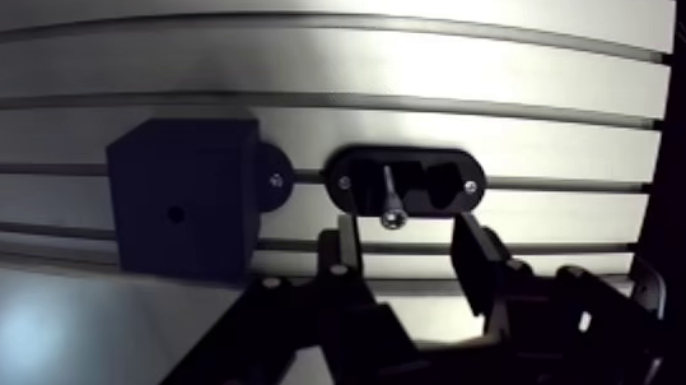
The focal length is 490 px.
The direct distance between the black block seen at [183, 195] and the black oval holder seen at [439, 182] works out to fifteen centimetres.
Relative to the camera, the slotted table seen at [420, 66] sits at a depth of twenty-nine centimetres.
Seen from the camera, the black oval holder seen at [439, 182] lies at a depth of twenty-nine centimetres.
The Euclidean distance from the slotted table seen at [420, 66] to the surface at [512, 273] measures nineteen centimetres.
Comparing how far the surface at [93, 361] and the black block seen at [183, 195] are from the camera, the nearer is the black block seen at [183, 195].
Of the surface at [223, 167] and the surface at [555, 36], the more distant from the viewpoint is the surface at [555, 36].
